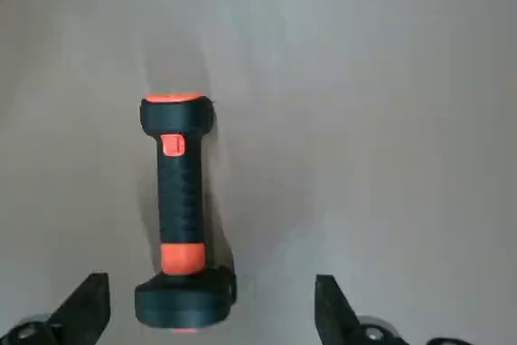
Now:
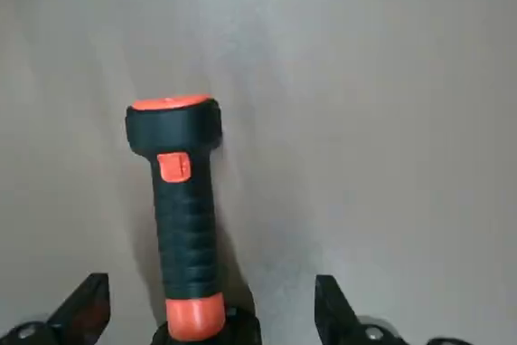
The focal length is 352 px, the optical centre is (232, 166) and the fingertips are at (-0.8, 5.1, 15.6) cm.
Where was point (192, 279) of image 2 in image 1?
[181, 228]
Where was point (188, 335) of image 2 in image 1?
[175, 270]
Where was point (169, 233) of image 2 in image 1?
[167, 193]
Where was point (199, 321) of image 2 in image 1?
[184, 259]
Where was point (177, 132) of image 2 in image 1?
[176, 119]
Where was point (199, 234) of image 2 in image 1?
[189, 196]
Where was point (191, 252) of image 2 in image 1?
[181, 208]
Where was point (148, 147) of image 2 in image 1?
[155, 129]
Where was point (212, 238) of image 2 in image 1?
[198, 200]
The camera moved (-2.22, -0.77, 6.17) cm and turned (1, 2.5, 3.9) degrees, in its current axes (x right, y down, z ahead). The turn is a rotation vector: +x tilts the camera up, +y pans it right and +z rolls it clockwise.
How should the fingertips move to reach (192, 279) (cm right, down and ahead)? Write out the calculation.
Same point in image 1: (181, 228)
Lens distortion: small
With the camera's turn undone = (181, 228) rotated by (-1, -2.5, -3.9) degrees = (170, 239)
Shift in y = 239 - 279 = -40 px
Pixels from centre = 239 - 166 = 73 px
Depth = (focal length · move down - pixels from centre · move ahead) / shift = (352 · (-0.77) - 73 · 6.17) / (-40) = (-271.04 - 450.41) / (-40) = -721.45 / (-40) = 18.0 cm
Right of the camera = (x - centre x) · depth / focal length = (192 - 232) · 18.0 / 352 = -2.0 cm
Down from the camera = (y - centre y) · depth / focal length = (279 - 166) · 18.0 / 352 = 5.8 cm
Offset = (right, down, depth) - fingertips = (-2.0, 5.8, 18.0) - (-0.8, 5.1, 15.6) = (-1.2, 0.7, 2.4) cm
Between the fingers? no
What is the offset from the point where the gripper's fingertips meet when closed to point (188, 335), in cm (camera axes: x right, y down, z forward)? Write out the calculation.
Same point in image 1: (175, 270)
Lens distortion: small
With the camera's turn undone = (175, 270) rotated by (-1, -2.5, -3.9) degrees = (166, 282)
Shift in y = 282 - 335 = -53 px
Pixels from centre = 282 - 166 = 116 px
Depth = (focal length · move down - pixels from centre · move ahead) / shift = (352 · (-0.77) - 116 · 6.17) / (-53) = (-271.04 - 715.72) / (-53) = -986.76 / (-53) = 18.6 cm
Right of the camera = (x - centre x) · depth / focal length = (188 - 232) · 18.6 / 352 = -2.3 cm
Down from the camera = (y - centre y) · depth / focal length = (335 - 166) · 18.6 / 352 = 8.9 cm
Offset = (right, down, depth) - fingertips = (-2.3, 8.9, 18.6) - (-0.8, 5.1, 15.6) = (-1.5, 3.8, 3.0) cm
Between the fingers? no
